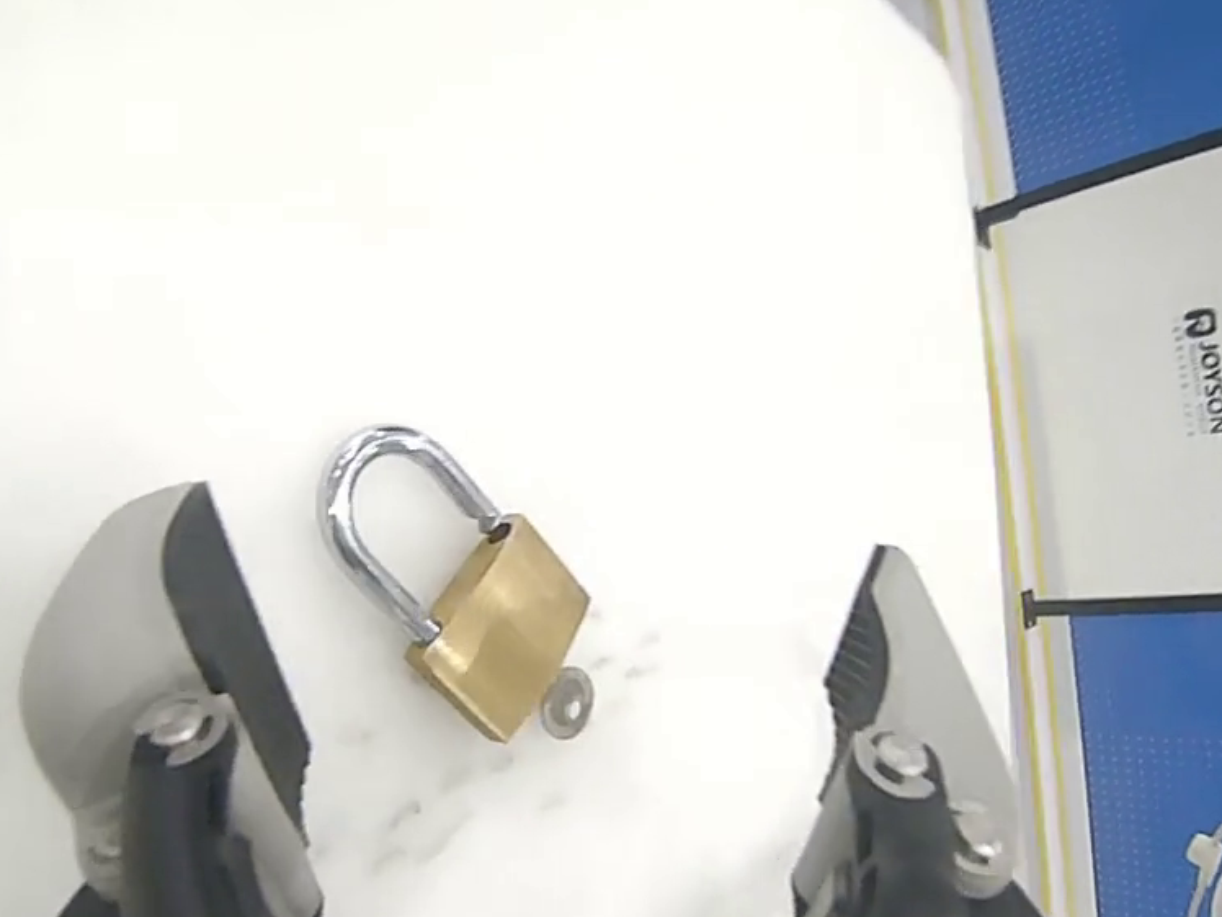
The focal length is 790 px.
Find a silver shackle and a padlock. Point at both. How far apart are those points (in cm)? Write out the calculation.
Silver shackle: pixel (381, 440), depth ≈ 17.4 cm
Padlock: pixel (490, 644), depth ≈ 18.4 cm
Difference across the image ≈ 5.2 cm
Depth difference = 18.4 − 17.4 = 1.0 cm
Distance = √(difference across the image² + depth difference²) = √(5.2² + 1.0²) = 5.3 cm
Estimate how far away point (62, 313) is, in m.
0.132
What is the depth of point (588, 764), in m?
0.223
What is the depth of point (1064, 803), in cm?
268.5
